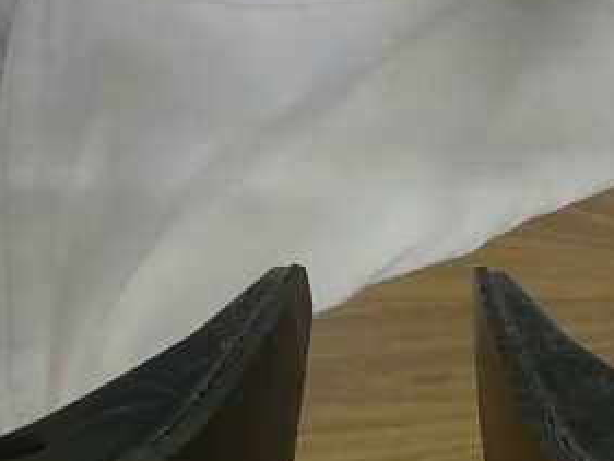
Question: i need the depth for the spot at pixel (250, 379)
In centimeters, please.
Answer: 10.5 cm.

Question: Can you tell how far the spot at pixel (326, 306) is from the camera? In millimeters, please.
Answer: 243 mm.

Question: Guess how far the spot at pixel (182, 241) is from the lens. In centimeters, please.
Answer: 21.1 cm.

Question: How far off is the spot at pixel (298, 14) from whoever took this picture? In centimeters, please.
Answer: 20.7 cm.

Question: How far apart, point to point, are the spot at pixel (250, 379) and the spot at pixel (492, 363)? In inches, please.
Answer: 1.3 in.

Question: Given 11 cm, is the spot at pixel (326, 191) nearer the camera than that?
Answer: Nope.

